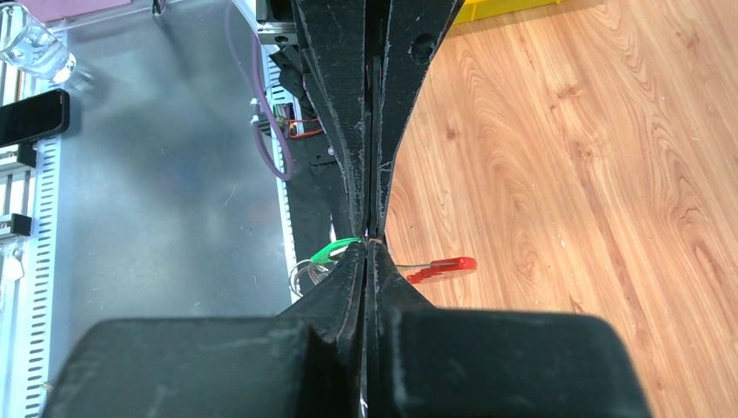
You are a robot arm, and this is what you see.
> So how far away from us is pixel [245, 93] in this picture? In cm, please. Leave out the unit.
56.2
> Give the 3D distance separating pixel [356, 315] and pixel [246, 51]. In cm, please. Leave out the unit.
59.6
> I need to know: is pixel [246, 51] over 40 cm from the camera?
yes
